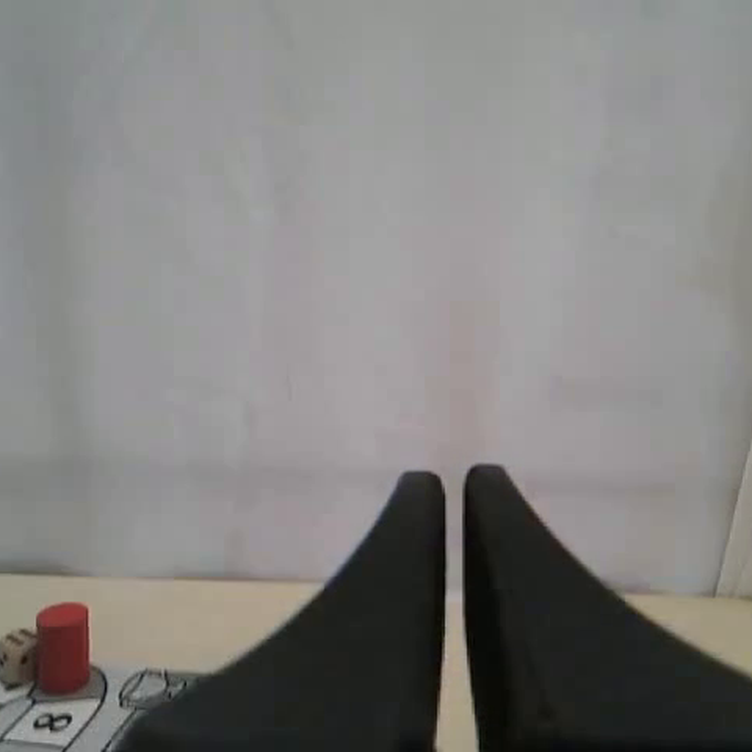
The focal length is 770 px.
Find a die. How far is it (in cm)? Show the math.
Pixel: (14, 654)
Endpoints: (14, 630), (14, 685)
Span in the image = 685 - 630 = 55 px
Physical span ≈ 3.8 cm
Distance from the camera = focal length · physical span / span in the image = 770 · 3.8 / 55 = 53.2 cm
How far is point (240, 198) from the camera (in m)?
0.68
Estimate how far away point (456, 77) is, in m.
0.67
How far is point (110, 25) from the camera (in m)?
0.65
